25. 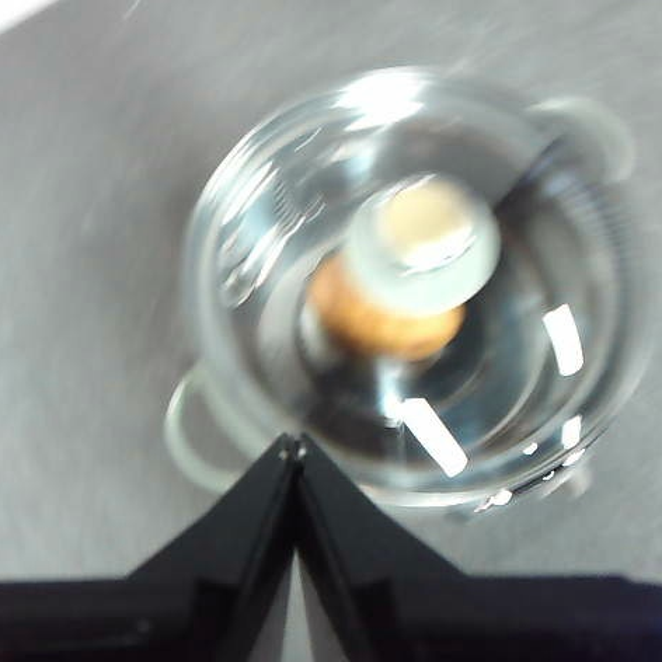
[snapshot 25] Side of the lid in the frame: right.
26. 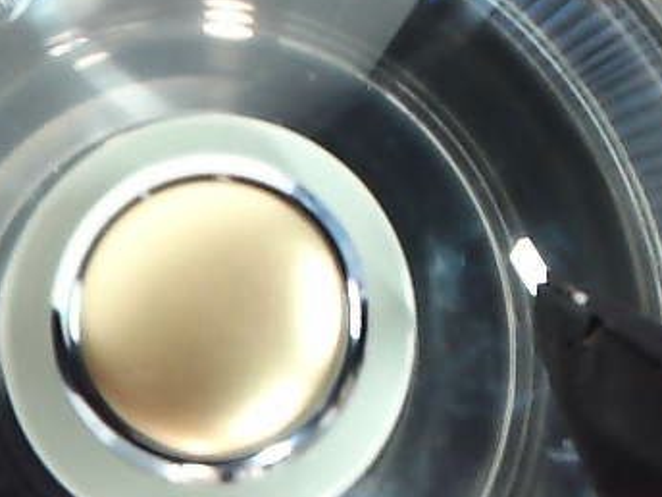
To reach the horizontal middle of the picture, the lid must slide right.
